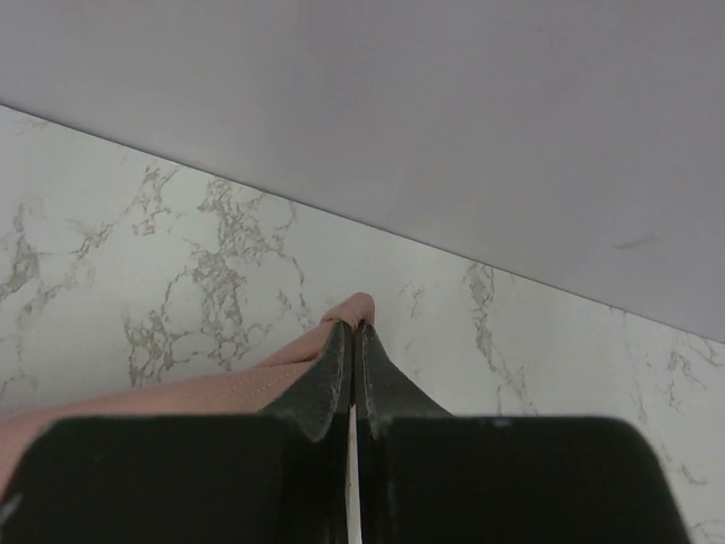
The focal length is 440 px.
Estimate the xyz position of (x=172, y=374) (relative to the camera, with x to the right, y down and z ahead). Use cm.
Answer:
(-10.0, 5.4, 23.5)

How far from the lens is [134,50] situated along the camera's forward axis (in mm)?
178

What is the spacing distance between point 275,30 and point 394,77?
0.043m

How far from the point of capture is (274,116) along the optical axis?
0.645ft

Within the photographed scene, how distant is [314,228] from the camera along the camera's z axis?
0.270 m

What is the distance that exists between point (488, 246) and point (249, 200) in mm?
145

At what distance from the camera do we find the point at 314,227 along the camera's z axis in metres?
0.270

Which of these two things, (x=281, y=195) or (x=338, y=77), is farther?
(x=281, y=195)

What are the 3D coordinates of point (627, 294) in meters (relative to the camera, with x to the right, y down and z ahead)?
(0.167, 0.013, 0.276)

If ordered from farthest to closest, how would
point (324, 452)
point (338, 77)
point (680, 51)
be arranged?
point (338, 77), point (680, 51), point (324, 452)

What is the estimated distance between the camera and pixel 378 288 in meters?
0.270

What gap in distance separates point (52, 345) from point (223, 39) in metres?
0.177

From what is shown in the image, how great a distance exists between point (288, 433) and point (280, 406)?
0.152 feet

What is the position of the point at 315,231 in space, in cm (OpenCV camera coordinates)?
(-2.7, -2.5, 27.0)

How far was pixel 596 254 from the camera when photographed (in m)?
0.237

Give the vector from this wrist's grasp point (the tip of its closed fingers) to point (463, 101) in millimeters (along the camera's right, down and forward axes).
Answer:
(39, -82, 9)

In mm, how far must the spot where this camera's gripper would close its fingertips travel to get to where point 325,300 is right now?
113

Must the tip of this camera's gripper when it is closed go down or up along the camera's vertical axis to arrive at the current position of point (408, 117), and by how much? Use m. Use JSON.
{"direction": "up", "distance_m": 0.082}

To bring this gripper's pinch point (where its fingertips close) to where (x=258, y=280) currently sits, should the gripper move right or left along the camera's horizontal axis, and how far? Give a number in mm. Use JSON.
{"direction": "left", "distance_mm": 57}

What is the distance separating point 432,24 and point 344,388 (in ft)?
0.356

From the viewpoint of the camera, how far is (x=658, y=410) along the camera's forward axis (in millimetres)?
289

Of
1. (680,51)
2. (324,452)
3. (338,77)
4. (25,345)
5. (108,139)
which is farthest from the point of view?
(108,139)

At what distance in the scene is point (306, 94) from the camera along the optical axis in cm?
17.7

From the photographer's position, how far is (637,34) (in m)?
0.118

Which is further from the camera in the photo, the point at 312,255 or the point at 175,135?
the point at 312,255

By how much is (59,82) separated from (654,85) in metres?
0.254

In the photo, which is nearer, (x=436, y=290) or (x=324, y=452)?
(x=324, y=452)
